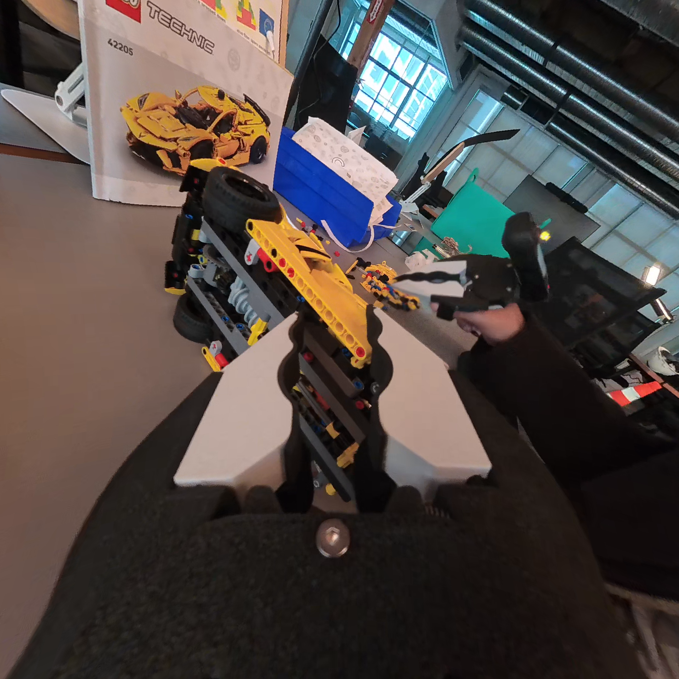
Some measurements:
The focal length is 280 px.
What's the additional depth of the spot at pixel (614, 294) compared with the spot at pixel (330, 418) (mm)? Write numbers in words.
Eight hundred seventy-nine millimetres.
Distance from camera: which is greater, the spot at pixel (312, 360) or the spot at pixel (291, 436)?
The spot at pixel (312, 360).
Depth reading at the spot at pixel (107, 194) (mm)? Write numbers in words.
Two hundred ninety-five millimetres.
